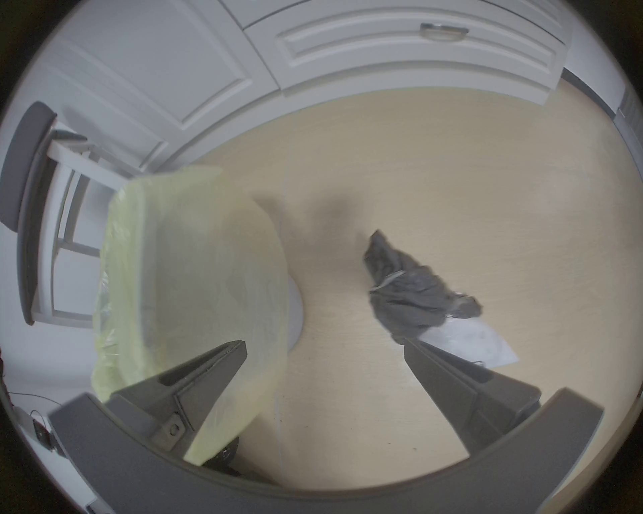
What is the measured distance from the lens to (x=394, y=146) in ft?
0.937

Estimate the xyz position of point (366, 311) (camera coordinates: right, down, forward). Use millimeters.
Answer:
(68, 81, 250)

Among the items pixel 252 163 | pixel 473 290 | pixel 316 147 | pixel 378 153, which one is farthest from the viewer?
pixel 252 163

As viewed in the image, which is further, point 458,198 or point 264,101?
point 264,101

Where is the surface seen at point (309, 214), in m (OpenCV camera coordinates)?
(-0.021, -0.080, 0.317)

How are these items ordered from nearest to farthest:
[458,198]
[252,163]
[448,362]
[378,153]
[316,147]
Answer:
[448,362] → [458,198] → [378,153] → [316,147] → [252,163]

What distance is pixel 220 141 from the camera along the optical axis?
1.606ft

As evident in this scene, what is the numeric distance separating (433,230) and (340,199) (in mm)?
165

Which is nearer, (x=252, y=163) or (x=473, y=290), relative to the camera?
(x=473, y=290)

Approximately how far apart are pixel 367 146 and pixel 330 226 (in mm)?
183

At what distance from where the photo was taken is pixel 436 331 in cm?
15.4

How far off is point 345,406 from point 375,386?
63 mm

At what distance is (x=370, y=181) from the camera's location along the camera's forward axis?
288 millimetres

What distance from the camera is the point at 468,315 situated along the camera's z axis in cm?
15.1

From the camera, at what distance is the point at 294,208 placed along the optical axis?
0.332 meters

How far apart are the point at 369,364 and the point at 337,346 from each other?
0.056 metres

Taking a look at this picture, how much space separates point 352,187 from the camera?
29.8cm

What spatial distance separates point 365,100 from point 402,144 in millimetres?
183

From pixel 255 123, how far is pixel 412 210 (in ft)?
1.710

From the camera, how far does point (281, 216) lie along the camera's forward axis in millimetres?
339

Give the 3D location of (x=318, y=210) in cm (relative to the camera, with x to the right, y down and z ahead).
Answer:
(-0.5, -8.5, 31.2)

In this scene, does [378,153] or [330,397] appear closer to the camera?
[330,397]

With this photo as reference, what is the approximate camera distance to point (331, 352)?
253mm
